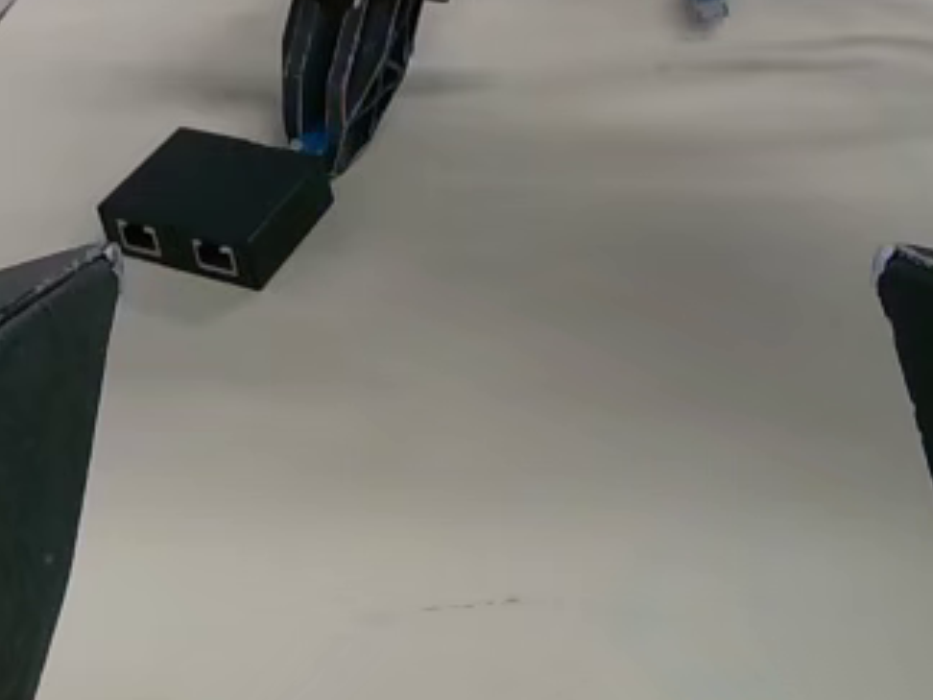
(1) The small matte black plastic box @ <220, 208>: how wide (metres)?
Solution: 0.058 metres
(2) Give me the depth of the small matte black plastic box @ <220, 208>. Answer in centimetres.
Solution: 32.1 centimetres
